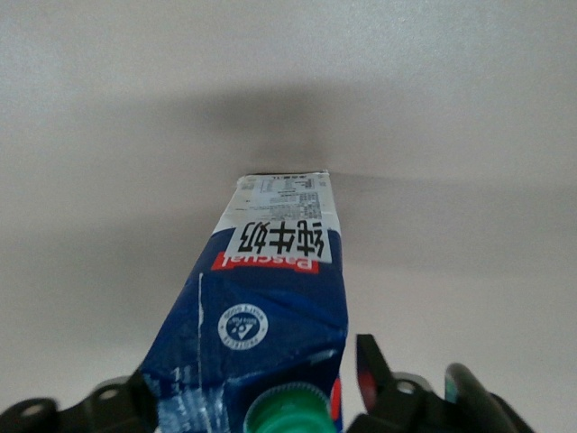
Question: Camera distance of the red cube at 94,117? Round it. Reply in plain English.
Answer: The camera can't see the red cube from here.

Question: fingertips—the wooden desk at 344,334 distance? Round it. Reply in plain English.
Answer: I can't spot any wooden desk.

